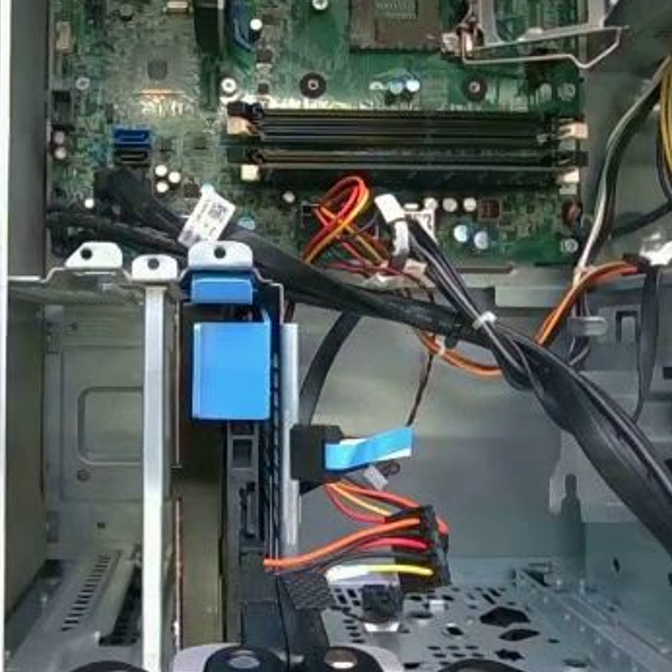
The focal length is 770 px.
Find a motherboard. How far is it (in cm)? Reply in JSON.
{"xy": [265, 41], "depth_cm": 35.6}
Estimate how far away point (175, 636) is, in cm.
21.3
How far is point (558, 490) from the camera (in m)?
0.309
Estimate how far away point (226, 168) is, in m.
0.352
